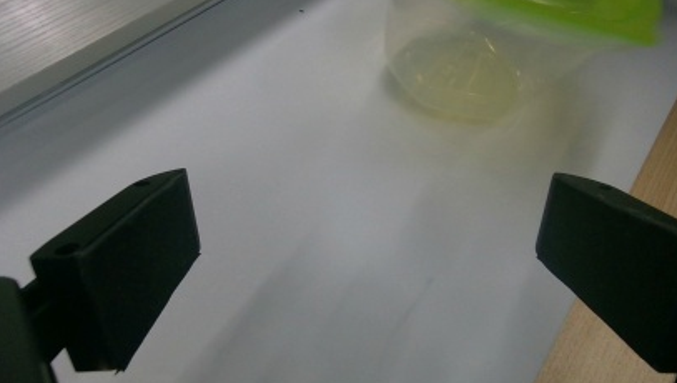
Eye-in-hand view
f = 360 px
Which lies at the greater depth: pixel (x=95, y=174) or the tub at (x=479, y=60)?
the tub at (x=479, y=60)
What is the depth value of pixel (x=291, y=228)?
14.5 cm
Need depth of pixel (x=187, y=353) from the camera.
12.0 cm
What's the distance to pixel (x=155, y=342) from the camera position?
12.2 cm
